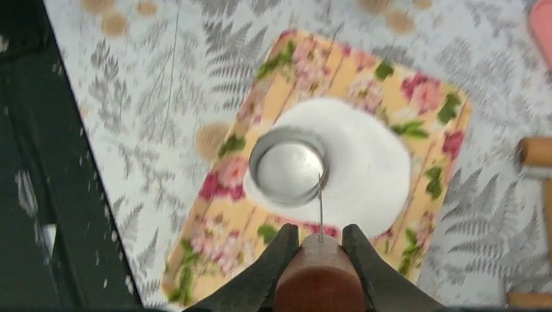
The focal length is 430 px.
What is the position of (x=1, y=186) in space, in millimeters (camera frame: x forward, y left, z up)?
(439, 260, -30)

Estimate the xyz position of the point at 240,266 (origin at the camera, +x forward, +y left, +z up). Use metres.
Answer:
(0.397, 0.032, -0.101)

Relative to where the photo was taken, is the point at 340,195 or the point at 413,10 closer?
the point at 340,195

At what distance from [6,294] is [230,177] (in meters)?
0.223

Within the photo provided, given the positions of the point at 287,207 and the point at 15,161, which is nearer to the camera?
the point at 287,207

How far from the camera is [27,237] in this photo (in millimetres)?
421

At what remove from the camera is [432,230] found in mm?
382

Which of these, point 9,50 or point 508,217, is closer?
point 508,217

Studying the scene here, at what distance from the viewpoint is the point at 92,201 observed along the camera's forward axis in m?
0.430

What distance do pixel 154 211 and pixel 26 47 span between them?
22.6 cm

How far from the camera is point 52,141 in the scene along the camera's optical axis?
1.489ft

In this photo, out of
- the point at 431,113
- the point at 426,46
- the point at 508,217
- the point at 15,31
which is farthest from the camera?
the point at 15,31

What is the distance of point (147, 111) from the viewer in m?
0.458

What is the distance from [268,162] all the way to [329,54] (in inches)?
5.37

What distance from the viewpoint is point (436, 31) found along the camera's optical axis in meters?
0.466

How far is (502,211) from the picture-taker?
399 millimetres

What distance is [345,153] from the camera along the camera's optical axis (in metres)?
0.414

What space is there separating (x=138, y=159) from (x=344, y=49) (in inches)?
9.26

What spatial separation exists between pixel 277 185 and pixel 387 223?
11.0cm

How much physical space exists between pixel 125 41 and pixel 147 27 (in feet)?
0.091

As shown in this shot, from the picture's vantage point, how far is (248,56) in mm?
471

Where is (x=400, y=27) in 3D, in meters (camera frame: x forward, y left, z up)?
(0.471, -0.137, 0.141)

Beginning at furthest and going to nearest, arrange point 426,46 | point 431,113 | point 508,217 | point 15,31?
point 15,31
point 426,46
point 431,113
point 508,217
